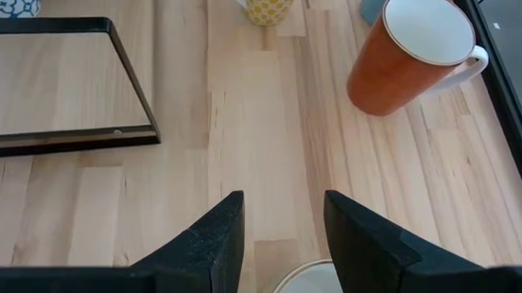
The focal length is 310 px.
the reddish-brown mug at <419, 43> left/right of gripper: Right
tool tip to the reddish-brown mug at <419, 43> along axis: 0.21 m
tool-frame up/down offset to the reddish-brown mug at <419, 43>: 0.05 m up
